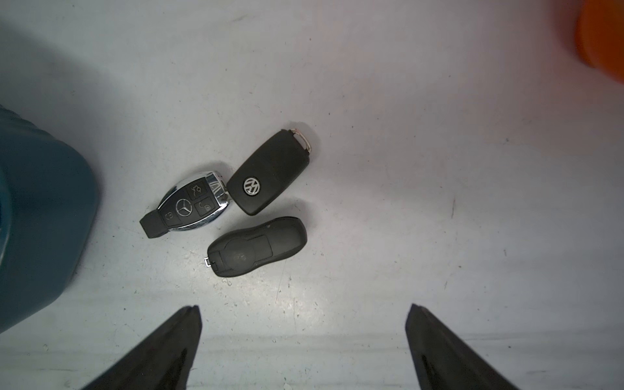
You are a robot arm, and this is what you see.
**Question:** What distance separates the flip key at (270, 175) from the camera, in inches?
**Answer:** 7.1 in

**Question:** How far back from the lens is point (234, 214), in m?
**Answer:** 0.198 m

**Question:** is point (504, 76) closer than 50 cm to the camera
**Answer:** Yep

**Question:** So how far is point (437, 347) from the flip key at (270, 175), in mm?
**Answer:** 144 mm

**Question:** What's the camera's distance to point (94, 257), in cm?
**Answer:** 18.4 cm

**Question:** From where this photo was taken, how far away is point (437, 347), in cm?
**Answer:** 7.7 cm

